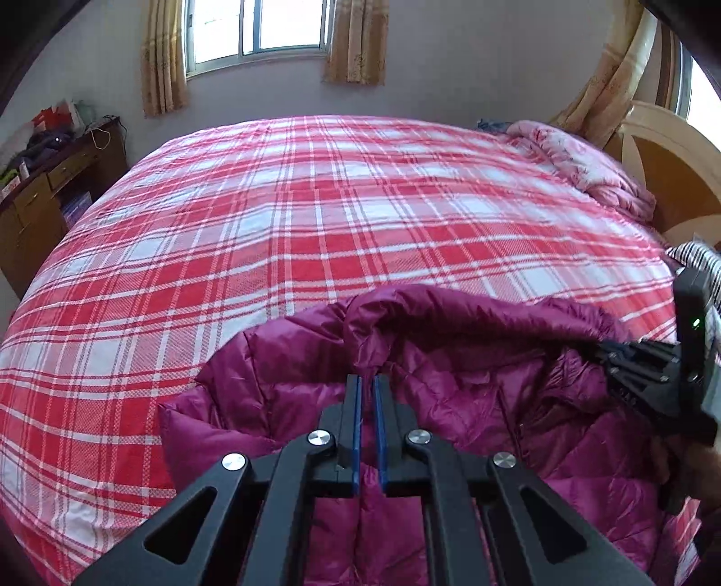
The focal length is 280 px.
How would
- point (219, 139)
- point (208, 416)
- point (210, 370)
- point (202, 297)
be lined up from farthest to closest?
point (219, 139), point (202, 297), point (210, 370), point (208, 416)

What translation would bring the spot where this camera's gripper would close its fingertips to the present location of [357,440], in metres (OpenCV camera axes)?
(-0.001, 0.002, -0.056)

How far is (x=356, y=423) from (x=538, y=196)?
0.627 m

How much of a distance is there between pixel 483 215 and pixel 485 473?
1.307 ft

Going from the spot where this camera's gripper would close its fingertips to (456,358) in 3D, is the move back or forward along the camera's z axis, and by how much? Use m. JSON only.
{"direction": "forward", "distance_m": 0.032}

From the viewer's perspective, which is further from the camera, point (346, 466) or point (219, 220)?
point (219, 220)

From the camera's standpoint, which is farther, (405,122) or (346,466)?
(405,122)

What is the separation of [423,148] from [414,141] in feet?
0.217

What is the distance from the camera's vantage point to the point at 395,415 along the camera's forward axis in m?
0.085

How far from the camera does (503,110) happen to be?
145.4cm

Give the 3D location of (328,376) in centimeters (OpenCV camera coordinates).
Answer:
(-2.0, 3.8, 16.0)

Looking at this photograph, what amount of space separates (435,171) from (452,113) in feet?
5.222

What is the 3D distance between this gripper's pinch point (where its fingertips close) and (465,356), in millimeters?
71

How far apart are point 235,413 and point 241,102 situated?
6.428 feet

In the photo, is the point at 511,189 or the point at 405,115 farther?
the point at 405,115

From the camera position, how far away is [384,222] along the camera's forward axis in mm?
336

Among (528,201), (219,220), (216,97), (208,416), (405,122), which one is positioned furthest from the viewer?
(216,97)

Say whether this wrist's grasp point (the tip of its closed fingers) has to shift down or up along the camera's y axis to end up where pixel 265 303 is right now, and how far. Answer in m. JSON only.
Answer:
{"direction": "up", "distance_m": 0.042}

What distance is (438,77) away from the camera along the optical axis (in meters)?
1.308

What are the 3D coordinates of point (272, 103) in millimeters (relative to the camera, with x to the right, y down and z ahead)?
(-580, -1345, 1348)

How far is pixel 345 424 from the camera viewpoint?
80 mm

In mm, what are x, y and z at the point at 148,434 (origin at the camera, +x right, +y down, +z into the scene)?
(-166, 95, 153)

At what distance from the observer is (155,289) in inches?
9.58

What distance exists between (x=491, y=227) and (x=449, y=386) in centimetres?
29.2

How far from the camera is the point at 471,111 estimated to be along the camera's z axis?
1488 mm

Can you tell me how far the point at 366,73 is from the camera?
120.9cm

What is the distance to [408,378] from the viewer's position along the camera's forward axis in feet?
0.506
